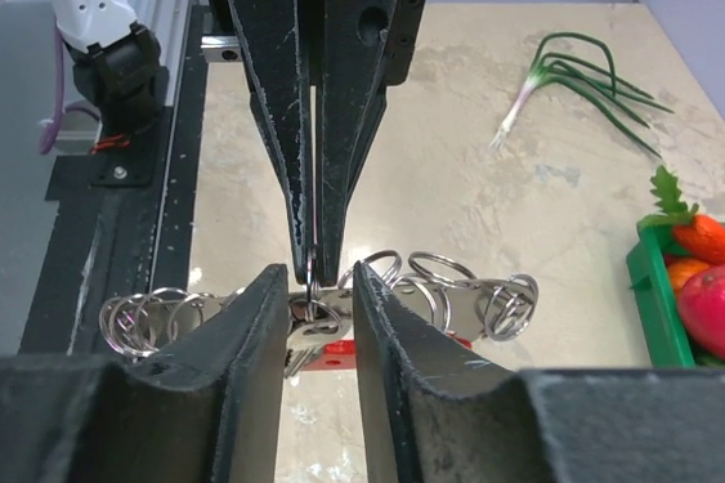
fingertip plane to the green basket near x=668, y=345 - 0.116 metres
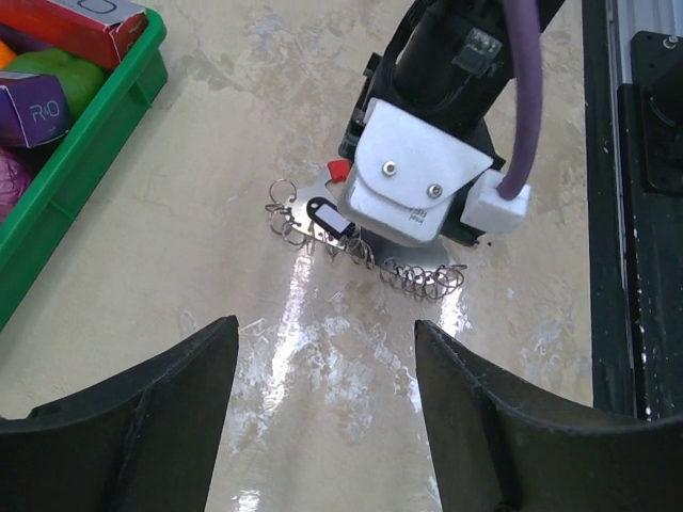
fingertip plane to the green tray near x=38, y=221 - 0.147 metres
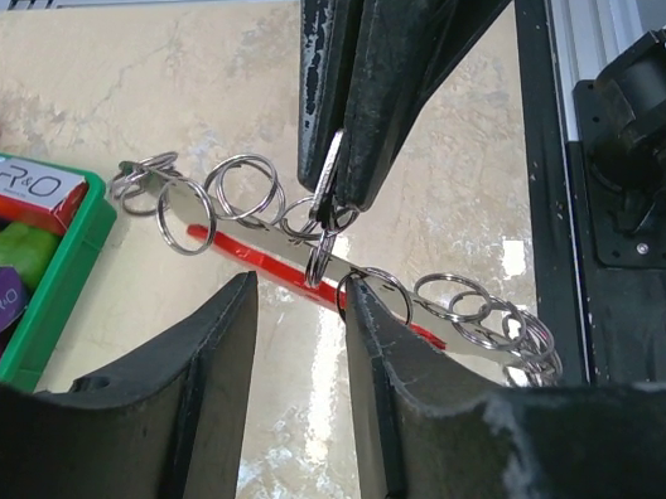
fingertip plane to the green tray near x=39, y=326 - 0.131 metres
